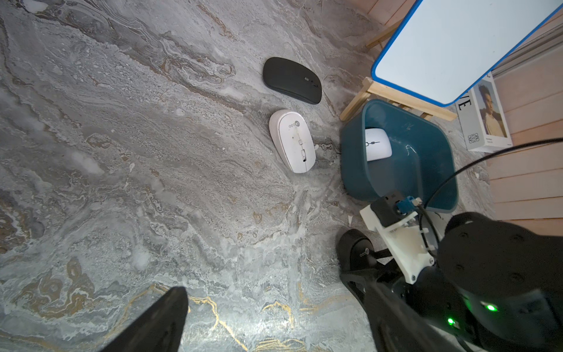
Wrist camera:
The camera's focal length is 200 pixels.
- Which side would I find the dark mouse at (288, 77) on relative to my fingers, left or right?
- Hmm, right.
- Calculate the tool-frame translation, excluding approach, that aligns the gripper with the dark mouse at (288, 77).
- Shift 1.9 cm right and 8.1 cm up.
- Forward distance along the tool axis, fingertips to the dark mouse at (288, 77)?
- Around 29.1 cm forward.
